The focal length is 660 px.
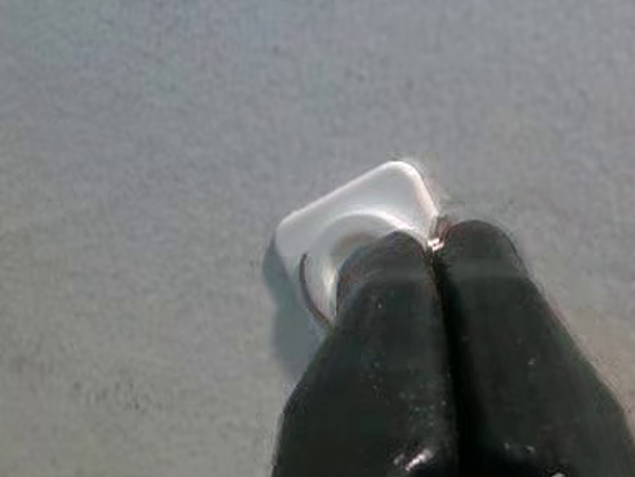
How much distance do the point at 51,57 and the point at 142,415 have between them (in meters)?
0.110

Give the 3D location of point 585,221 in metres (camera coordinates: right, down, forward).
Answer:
(0.058, -0.004, 0.139)

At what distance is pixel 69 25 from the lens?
0.654ft

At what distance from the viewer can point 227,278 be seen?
18.4cm

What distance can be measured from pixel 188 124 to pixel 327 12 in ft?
0.164

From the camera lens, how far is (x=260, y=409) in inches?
7.32

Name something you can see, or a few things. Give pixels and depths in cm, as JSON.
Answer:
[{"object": "hook", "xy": [356, 219], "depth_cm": 15.5}]

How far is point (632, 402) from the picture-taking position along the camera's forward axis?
0.457ft

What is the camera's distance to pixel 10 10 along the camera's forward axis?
0.209 meters

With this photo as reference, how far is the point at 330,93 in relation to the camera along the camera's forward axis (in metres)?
0.163

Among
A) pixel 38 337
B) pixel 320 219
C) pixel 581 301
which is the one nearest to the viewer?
pixel 581 301

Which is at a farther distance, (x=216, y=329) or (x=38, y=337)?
(x=38, y=337)

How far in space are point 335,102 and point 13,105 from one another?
0.361 ft

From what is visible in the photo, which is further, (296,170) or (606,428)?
(296,170)

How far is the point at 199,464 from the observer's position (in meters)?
0.199

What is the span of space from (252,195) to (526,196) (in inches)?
2.83

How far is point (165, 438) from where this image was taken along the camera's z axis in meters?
0.204

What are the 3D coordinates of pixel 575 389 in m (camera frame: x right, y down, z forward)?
(0.024, 0.014, 0.061)
